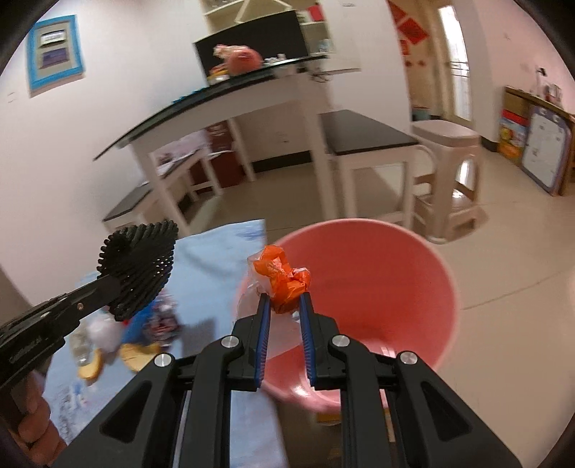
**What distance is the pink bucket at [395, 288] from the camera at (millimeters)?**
I'd estimate 273 mm.

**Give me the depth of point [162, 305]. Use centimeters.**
23.3 cm from the camera.

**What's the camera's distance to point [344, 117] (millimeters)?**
1036 mm from the camera.

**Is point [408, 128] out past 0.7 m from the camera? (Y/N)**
Y

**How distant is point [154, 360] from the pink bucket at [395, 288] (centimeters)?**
Roughly 29.0 cm in a straight line.

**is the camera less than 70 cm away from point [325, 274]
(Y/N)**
Y

